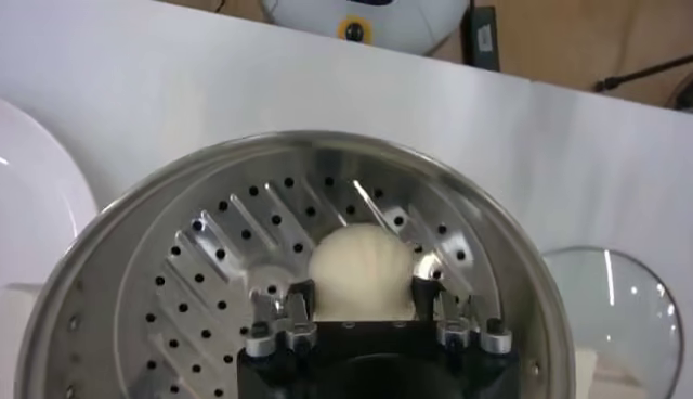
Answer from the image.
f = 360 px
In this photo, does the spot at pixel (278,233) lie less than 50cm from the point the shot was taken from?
Yes
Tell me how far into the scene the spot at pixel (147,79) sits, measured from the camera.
It's roughly 36.6cm from the lens.
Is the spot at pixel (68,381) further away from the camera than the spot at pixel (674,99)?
No
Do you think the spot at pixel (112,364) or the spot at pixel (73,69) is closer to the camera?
The spot at pixel (112,364) is nearer.
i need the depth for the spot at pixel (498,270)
Its depth is about 25.3cm.
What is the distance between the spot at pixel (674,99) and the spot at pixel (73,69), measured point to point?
It's about 162.4cm.
